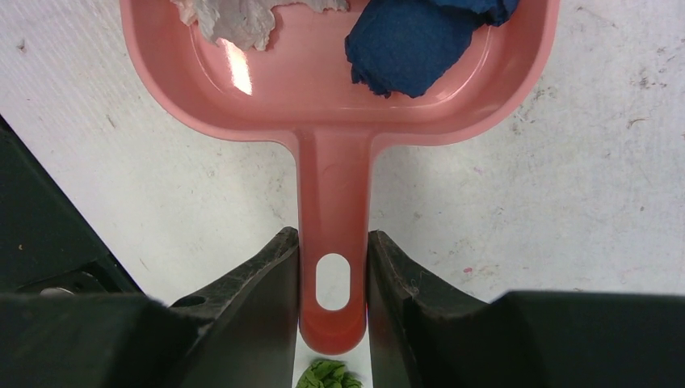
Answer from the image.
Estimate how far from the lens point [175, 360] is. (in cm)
I'd say 4cm.
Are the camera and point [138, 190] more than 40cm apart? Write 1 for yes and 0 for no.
0
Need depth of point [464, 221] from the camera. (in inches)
Depth: 8in.
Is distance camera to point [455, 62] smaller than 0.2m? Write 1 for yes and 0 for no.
1
